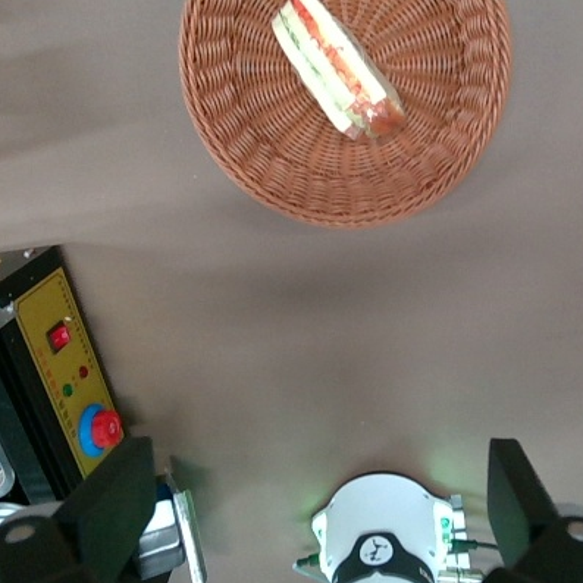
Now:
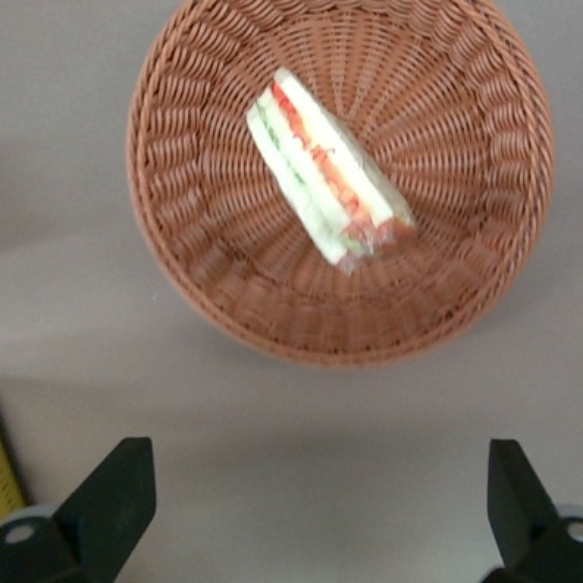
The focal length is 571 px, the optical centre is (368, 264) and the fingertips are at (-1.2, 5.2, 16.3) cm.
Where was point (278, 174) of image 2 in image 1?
[298, 67]
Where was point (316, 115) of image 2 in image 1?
[328, 21]
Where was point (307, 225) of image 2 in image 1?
[322, 106]
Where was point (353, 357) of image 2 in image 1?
[354, 218]
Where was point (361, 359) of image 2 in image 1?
[360, 219]
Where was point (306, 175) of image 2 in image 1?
[321, 67]
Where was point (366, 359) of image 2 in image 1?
[364, 219]
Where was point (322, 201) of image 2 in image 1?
[333, 87]
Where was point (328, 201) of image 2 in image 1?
[338, 86]
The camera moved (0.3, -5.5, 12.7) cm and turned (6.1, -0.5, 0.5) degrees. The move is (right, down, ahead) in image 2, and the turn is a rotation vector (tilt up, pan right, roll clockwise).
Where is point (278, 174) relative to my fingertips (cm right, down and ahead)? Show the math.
Match in image 1: (298, 67)
Lens distortion: small
With the camera's turn undone = (298, 67) rotated by (-6.1, 0.5, -0.5) degrees = (304, 134)
Shift in y = 134 - 174 = -40 px
Pixels from centre = 134 - 264 = -130 px
Depth = (focal length · move down - pixels from centre · move ahead) / shift = (571 · (-5.5) - (-130) · 12.7) / (-40) = (-3140.5 - (-1651)) / (-40) = -1489.5 / (-40) = 37.2 cm
Right of the camera = (x - centre x) · depth / focal length = (278 - 368) · 37.2 / 571 = -5.9 cm
Down from the camera = (y - centre y) · depth / focal length = (174 - 264) · 37.2 / 571 = -5.9 cm
From the fingertips = (right, down, depth) - fingertips = (-5.9, -5.9, 37.2) - (-1.2, 5.2, 16.3) = (-4.7, -11.1, 20.9) cm
Between the fingers? no
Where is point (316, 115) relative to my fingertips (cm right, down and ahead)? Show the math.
Match in image 1: (328, 21)
Lens distortion: small
With the camera's turn undone = (328, 21) rotated by (-6.1, 0.5, -0.5) degrees = (333, 90)
Shift in y = 90 - 115 = -25 px
Pixels from centre = 90 - 264 = -174 px
Depth = (focal length · move down - pixels from centre · move ahead) / shift = (571 · (-5.5) - (-174) · 12.7) / (-25) = (-3140.5 - (-2209.8)) / (-25) = -930.7 / (-25) = 37.2 cm
Right of the camera = (x - centre x) · depth / focal length = (316 - 368) · 37.2 / 571 = -3.4 cm
Down from the camera = (y - centre y) · depth / focal length = (115 - 264) · 37.2 / 571 = -9.7 cm
From the fingertips = (right, down, depth) - fingertips = (-3.4, -9.7, 37.2) - (-1.2, 5.2, 16.3) = (-2.2, -14.9, 20.9) cm
Between the fingers? no
